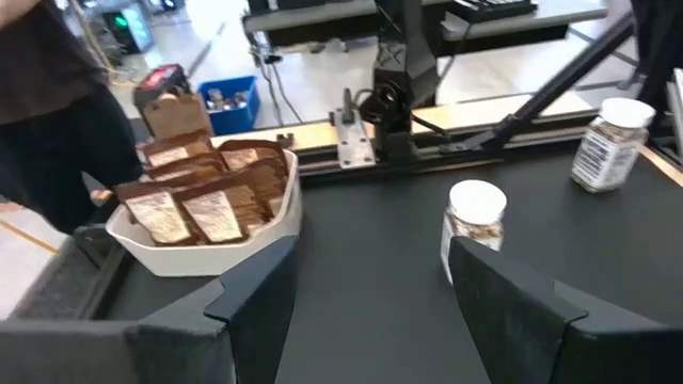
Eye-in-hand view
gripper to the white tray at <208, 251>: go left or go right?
left
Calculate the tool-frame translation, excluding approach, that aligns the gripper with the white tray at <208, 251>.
6.1 inches left, 4.9 inches down
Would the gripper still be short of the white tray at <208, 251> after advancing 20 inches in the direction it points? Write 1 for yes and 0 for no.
0
